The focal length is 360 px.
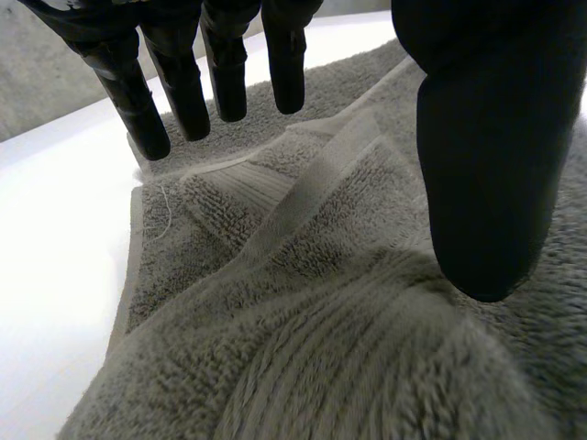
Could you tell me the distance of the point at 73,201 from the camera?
32.6 centimetres

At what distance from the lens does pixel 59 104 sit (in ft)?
1.919

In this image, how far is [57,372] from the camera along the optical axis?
18.8 centimetres

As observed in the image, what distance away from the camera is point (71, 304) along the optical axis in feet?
0.742

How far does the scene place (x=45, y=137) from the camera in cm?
50.4

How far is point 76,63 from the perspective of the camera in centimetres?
58.7

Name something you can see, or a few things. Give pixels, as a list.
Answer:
- woven band (312, 196)

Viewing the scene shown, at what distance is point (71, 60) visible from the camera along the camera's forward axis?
1.906 ft

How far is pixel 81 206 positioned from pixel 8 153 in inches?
10.62

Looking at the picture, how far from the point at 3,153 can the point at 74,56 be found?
0.672ft

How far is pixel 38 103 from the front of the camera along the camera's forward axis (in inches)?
22.26

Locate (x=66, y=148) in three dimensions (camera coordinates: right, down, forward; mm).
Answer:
(-277, -90, 434)

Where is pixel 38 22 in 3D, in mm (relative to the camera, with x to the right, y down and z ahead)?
(-387, -303, 539)
